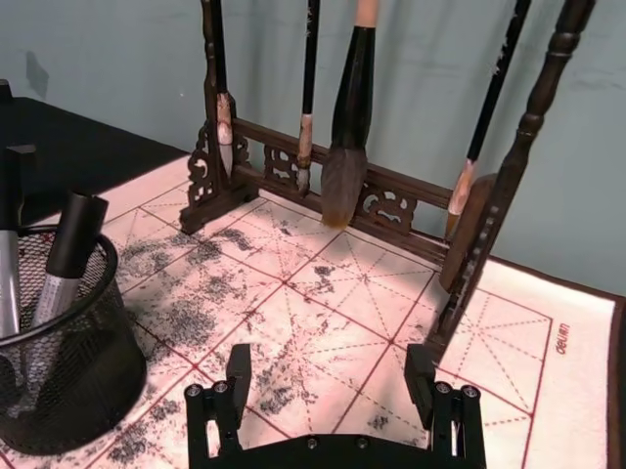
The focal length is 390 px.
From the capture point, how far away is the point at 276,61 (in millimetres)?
402

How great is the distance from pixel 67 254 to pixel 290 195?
0.587 feet

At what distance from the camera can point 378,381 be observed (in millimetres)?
257

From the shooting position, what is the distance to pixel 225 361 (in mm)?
264

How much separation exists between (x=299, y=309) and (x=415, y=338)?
3.57 inches

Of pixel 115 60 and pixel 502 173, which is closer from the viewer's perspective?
pixel 502 173

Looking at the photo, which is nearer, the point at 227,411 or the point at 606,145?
the point at 227,411

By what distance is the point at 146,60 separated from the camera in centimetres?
49.7

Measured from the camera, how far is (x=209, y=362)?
262 millimetres

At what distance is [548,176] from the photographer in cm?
32.2

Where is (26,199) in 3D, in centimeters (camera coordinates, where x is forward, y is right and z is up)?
(41.8, -31.1, 3.8)

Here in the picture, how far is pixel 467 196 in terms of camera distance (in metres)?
0.241

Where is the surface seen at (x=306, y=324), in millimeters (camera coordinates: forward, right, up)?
(293, -3, -69)

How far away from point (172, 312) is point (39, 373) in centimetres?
11.7

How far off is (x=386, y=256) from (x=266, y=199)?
15.1 centimetres

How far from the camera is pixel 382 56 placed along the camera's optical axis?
34.8 cm

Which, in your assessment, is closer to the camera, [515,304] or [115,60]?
[515,304]

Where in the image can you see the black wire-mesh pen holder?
(68, 382)
